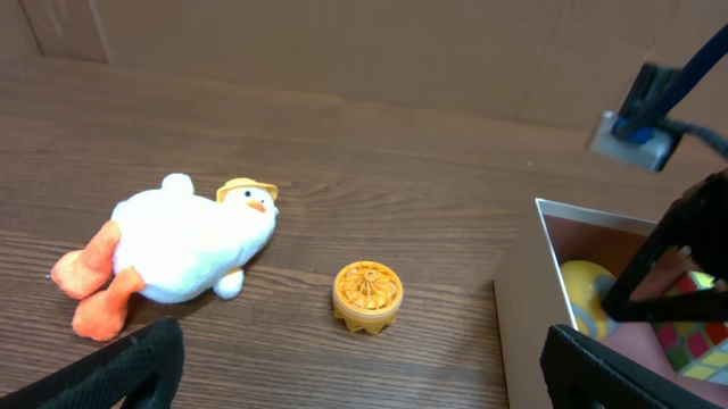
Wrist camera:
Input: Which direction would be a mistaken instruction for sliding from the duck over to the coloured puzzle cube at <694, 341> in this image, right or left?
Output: Left.
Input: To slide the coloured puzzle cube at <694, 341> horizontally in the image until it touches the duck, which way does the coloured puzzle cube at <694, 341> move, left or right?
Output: Left.
